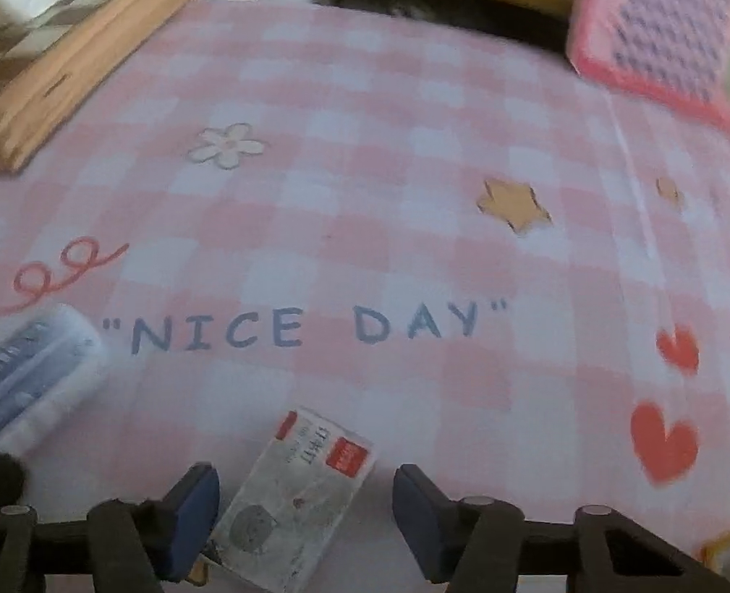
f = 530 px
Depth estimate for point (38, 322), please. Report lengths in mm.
149 millimeters.
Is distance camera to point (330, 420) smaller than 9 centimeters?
No.
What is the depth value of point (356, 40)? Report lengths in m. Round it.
0.33 meters.
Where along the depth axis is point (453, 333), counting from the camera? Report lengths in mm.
198 millimeters.
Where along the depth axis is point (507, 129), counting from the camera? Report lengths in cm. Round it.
28 centimeters.
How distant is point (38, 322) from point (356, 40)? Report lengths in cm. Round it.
27 centimeters.
